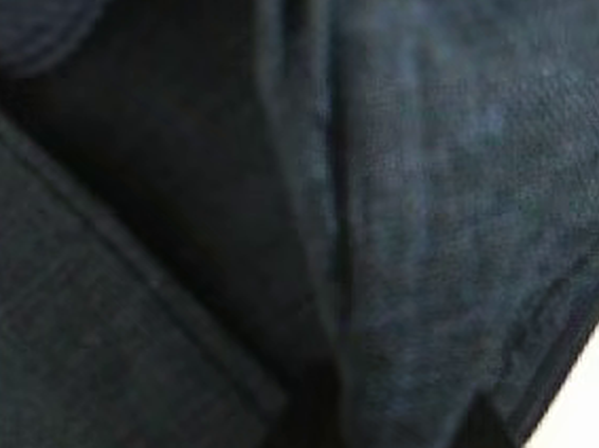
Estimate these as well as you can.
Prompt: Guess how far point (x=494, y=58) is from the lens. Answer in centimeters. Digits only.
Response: 9.2

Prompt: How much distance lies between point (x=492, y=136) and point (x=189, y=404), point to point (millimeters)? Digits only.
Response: 45

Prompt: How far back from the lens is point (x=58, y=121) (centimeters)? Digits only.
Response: 11.6

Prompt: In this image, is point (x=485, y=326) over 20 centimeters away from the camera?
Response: No

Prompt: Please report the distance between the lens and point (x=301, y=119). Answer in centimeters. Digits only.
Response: 8.8

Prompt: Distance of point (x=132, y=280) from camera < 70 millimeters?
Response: No

